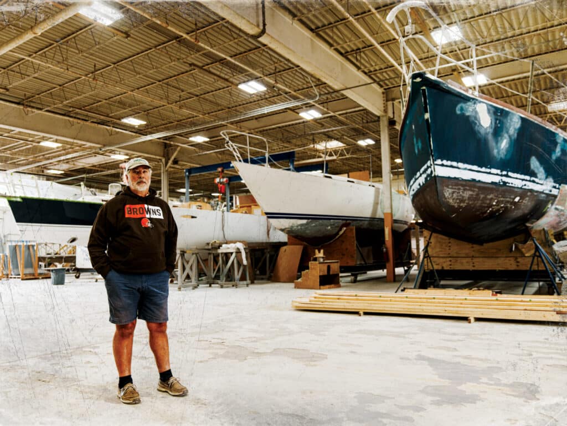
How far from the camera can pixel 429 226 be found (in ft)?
20.4

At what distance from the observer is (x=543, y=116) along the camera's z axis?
13750 millimetres

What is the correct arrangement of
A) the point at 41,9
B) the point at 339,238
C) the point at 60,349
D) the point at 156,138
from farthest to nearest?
the point at 156,138
the point at 339,238
the point at 41,9
the point at 60,349

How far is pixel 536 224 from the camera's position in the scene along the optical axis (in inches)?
230

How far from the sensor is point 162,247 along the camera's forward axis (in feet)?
7.34

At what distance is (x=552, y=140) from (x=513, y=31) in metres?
3.61

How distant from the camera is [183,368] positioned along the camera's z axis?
8.68ft

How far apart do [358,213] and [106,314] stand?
6.66 meters

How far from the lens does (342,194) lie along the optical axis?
957 cm

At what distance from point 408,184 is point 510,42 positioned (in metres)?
4.87

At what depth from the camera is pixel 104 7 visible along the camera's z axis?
23.9ft

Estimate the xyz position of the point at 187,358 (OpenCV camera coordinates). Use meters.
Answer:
(-0.69, 1.06, 2.90)

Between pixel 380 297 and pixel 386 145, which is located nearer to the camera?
pixel 380 297

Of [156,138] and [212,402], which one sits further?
[156,138]

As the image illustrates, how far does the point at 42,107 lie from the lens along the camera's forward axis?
1226cm

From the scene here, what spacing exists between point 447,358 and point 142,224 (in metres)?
2.21

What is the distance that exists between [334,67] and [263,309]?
5976mm

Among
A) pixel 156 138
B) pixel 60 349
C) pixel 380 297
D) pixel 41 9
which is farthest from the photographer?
pixel 156 138

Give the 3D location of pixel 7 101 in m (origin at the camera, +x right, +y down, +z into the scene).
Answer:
(-8.05, -3.24, 11.66)

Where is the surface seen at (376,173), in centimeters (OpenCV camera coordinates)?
(543, -228, 2339)

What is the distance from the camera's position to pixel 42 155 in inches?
668

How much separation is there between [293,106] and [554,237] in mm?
6753

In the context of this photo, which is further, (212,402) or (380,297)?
(380,297)
